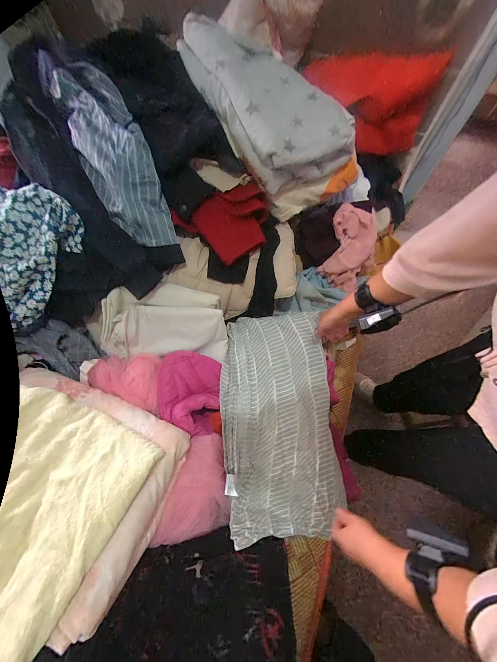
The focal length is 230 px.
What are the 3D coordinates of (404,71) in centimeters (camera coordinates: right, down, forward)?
(48.2, -80.4, 72.7)

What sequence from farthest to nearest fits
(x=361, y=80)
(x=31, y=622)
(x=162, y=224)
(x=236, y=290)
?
(x=361, y=80)
(x=236, y=290)
(x=162, y=224)
(x=31, y=622)

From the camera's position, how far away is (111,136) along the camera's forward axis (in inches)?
21.74

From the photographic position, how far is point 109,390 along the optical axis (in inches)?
22.60

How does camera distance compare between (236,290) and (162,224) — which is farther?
(236,290)

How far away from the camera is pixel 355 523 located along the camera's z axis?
1.281 feet

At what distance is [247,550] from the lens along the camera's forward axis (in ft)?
1.435

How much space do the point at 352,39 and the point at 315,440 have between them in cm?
128.4

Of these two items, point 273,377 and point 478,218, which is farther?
point 273,377

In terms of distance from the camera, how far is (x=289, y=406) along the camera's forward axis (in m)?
0.600

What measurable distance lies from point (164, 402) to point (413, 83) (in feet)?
4.000

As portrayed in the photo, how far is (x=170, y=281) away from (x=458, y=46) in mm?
1088

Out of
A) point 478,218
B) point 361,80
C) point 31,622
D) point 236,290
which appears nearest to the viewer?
point 478,218

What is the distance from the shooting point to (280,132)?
1.814 ft

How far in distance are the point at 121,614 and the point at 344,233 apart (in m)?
0.945

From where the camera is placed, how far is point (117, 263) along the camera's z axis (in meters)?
0.601

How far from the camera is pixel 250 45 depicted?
0.775 m

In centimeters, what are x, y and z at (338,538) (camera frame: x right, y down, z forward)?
(15.3, 35.1, 39.9)

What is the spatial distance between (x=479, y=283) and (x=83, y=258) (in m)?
0.783

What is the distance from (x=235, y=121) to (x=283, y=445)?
2.735ft

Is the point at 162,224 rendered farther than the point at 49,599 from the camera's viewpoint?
Yes

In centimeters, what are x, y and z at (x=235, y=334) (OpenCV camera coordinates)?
(-3.7, 1.0, 68.6)

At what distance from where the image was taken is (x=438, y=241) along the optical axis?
1.094 ft
